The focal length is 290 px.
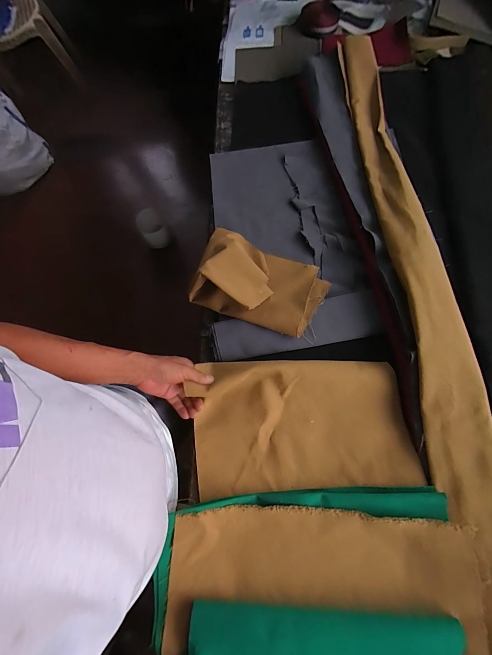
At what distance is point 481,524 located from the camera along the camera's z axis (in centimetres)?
44.2

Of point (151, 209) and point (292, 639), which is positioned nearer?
point (292, 639)

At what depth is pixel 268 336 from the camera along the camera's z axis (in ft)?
1.83

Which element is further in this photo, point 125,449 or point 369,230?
point 369,230

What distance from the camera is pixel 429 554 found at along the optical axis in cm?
45.0

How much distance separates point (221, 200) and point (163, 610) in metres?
0.76

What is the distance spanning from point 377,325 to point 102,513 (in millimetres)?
503

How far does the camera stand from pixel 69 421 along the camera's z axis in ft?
0.84

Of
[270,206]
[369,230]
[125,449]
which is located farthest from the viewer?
[270,206]

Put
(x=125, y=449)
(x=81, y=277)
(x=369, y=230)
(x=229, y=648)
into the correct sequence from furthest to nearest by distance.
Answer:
(x=81, y=277), (x=369, y=230), (x=229, y=648), (x=125, y=449)

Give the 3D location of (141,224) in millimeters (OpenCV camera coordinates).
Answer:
(-604, -593, 1692)

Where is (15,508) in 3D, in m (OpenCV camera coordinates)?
(-0.146, 0.115, 0.187)

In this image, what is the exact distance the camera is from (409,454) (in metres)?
0.51

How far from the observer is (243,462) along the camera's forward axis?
0.52 m

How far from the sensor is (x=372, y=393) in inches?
20.99

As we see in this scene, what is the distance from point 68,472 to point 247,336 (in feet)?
1.22

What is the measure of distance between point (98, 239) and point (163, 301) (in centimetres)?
59.5

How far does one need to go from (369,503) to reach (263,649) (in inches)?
10.29

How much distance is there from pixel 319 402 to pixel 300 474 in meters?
0.13

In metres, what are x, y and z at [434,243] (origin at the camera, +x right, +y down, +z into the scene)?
(0.345, -0.153, 0.538)

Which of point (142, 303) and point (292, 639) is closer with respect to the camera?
point (292, 639)

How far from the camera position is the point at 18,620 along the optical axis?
0.586ft

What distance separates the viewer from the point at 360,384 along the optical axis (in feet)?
1.76
